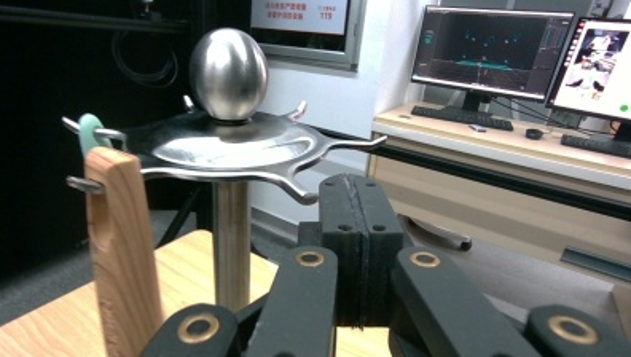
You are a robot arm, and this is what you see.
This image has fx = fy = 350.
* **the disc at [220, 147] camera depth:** 13.9 centimeters
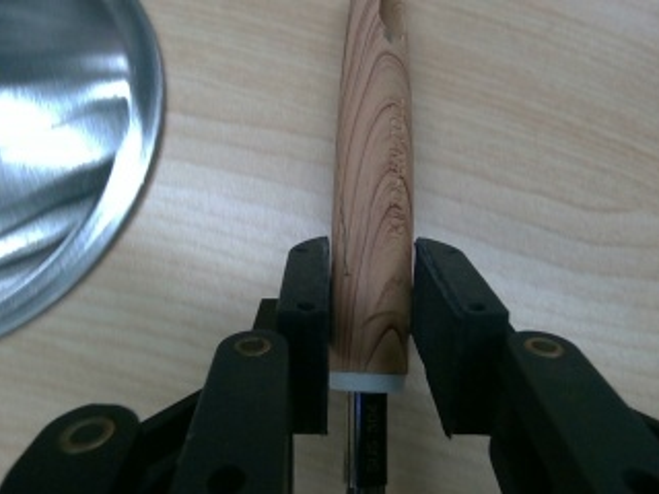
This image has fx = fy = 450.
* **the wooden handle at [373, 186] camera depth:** 9.3 centimeters
